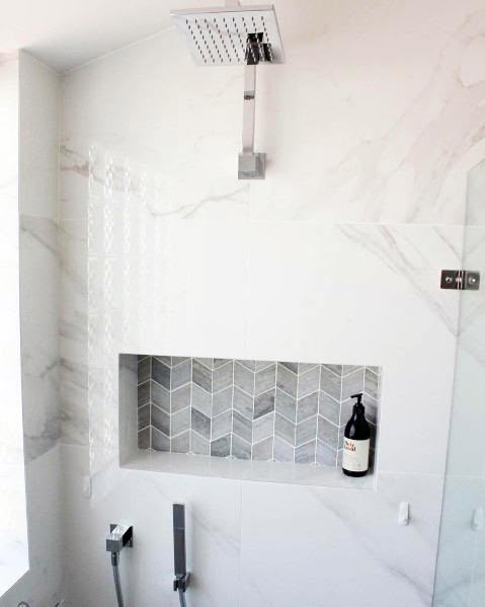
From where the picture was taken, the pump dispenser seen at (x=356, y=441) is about 175.6 centimeters away.
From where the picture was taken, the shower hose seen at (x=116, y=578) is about 174.2 centimeters away.
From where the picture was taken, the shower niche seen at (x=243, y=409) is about 185.4 centimeters away.
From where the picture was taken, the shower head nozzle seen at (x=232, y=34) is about 145.0 centimeters away.
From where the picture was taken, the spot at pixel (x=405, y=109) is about 162.4 centimeters away.
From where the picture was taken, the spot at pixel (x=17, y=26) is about 150.4 centimeters away.
